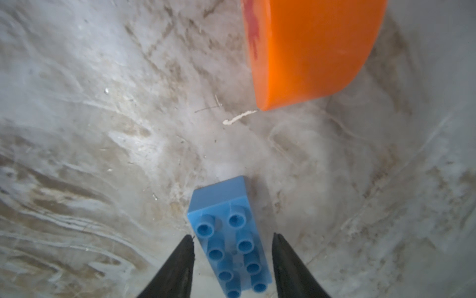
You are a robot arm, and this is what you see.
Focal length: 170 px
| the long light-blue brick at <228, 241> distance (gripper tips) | 0.3in |
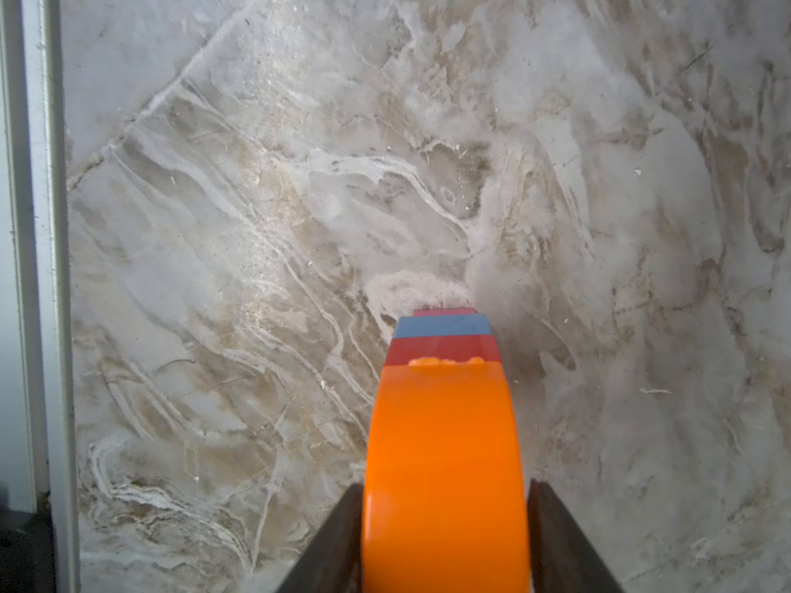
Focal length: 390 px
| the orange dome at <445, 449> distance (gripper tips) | 0.8in |
